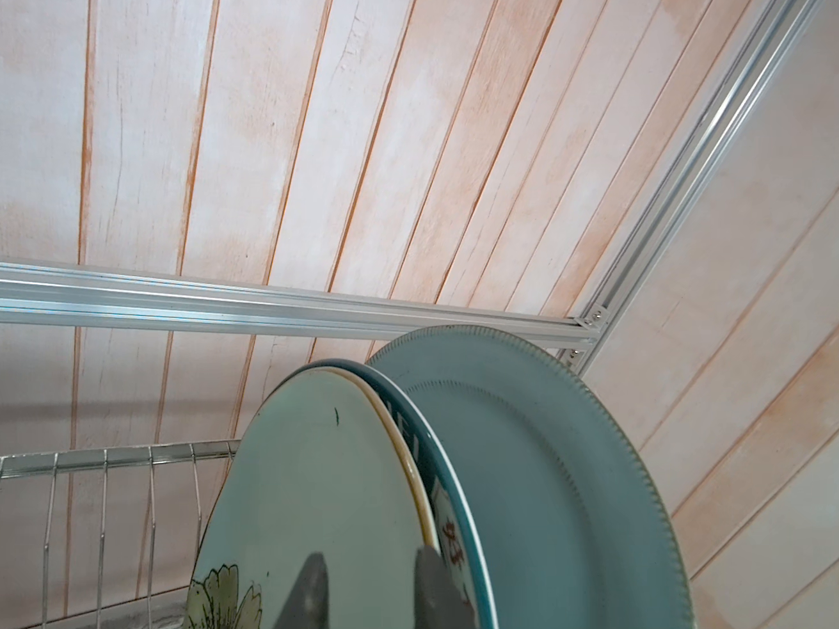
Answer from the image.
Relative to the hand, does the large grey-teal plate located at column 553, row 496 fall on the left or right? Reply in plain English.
The answer is right.
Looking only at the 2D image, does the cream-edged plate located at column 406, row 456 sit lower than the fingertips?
No.
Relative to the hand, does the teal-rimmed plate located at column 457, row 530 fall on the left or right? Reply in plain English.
The answer is right.
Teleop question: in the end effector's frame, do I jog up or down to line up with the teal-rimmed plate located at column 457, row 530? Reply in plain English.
In the gripper's frame, the vertical direction toward the teal-rimmed plate located at column 457, row 530 is down.
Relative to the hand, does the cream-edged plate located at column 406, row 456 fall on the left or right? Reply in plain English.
The answer is right.
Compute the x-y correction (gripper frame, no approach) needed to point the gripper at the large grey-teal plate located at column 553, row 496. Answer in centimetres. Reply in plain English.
Shift 7.8 cm to the right and 5.2 cm down.
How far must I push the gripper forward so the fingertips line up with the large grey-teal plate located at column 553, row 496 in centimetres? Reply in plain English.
Around 6.9 cm to go.
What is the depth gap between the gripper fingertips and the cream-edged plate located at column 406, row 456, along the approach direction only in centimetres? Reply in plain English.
Around 4.9 cm to go.
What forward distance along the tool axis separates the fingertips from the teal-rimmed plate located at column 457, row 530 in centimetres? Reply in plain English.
About 2.8 cm along the axis.
